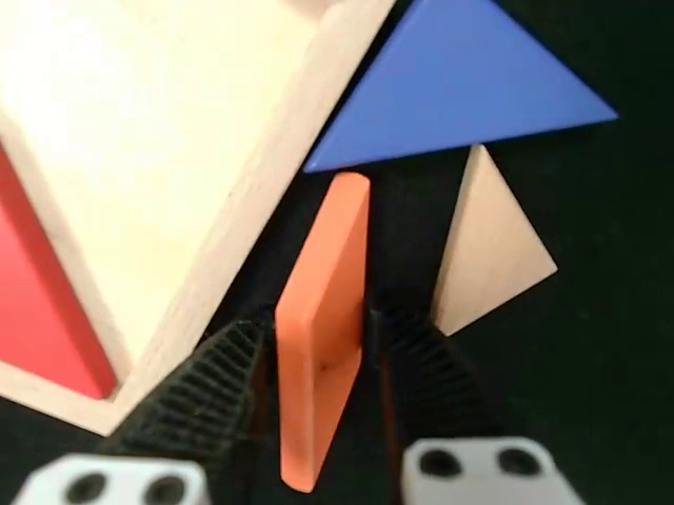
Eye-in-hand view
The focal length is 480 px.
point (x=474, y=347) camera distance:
12.8 centimeters
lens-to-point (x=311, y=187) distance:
11.1 centimeters
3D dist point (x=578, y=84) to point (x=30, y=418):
15.6 centimeters
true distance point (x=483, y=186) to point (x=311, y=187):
4.0 centimeters
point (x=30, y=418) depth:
12.8 centimeters
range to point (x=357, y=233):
10.6 centimeters
